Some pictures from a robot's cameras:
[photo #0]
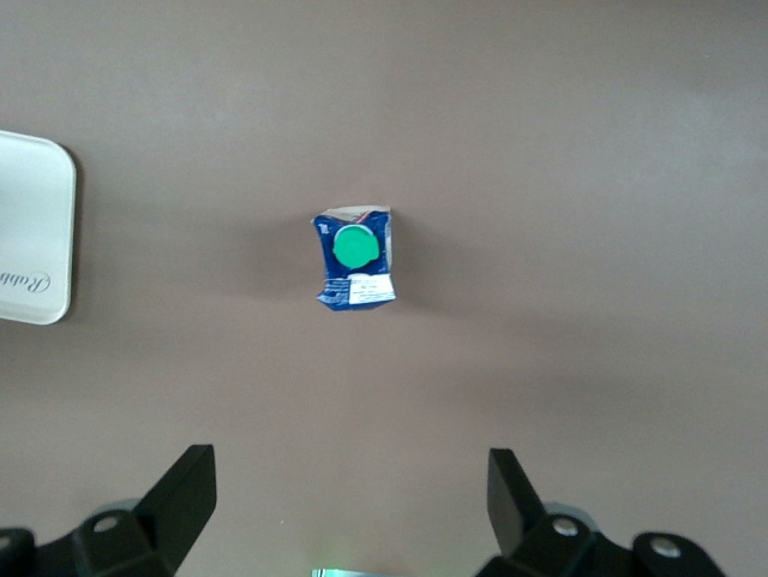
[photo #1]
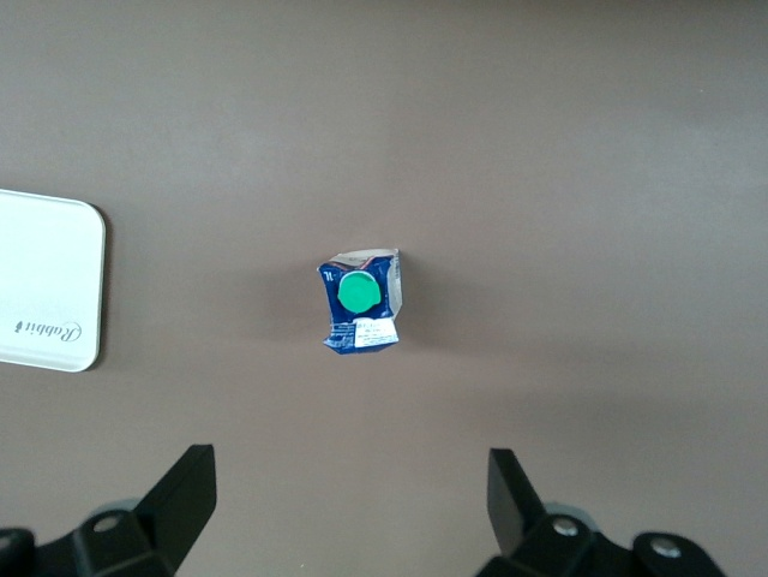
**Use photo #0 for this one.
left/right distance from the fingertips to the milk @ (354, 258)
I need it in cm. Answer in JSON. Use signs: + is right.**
{"right_cm": -1.2}

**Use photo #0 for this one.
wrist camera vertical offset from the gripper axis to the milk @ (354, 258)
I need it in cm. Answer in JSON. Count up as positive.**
{"up_cm": 6.2}

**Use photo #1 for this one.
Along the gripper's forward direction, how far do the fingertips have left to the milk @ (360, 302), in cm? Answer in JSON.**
{"value_cm": 21.7}

